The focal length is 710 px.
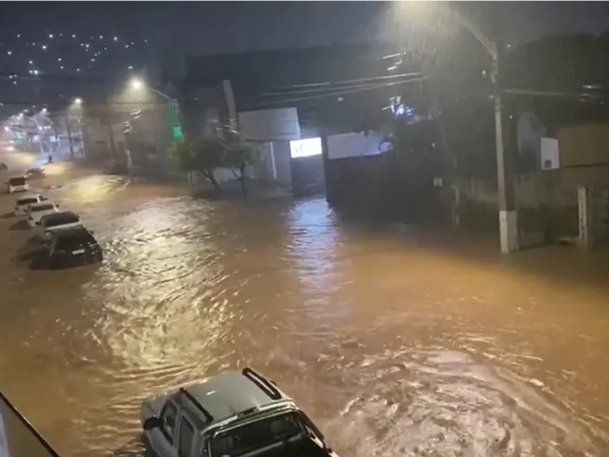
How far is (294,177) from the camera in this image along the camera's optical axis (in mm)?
38154

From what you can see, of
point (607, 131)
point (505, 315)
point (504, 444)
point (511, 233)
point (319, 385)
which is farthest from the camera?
point (607, 131)

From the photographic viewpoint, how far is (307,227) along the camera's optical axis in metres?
26.5

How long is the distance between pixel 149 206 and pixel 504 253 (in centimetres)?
2174

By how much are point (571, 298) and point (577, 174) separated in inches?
311

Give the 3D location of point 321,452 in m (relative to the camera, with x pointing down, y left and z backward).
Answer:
(2.36, -0.18, -7.45)

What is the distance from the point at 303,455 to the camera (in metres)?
7.43

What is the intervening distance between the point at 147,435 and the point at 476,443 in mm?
4354

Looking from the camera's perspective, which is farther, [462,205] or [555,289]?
[462,205]

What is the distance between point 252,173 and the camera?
42.2m

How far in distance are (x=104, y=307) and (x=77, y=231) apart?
6890 mm

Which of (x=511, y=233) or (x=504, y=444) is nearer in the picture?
(x=504, y=444)

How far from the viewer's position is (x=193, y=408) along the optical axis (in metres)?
7.90

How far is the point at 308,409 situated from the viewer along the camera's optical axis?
36.1 feet

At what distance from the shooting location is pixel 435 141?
31.5m

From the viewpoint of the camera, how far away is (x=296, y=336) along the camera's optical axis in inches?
575

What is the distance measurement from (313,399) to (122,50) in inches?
2374

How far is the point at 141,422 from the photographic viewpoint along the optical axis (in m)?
10.6

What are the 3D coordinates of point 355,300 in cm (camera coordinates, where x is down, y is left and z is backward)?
(169, -120, -1668)

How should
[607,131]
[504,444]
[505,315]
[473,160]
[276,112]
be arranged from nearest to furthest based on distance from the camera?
1. [504,444]
2. [505,315]
3. [607,131]
4. [473,160]
5. [276,112]

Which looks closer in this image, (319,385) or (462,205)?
(319,385)

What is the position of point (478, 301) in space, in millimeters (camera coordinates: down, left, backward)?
(1616, -3862, -15822)

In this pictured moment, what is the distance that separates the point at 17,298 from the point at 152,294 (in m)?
4.28
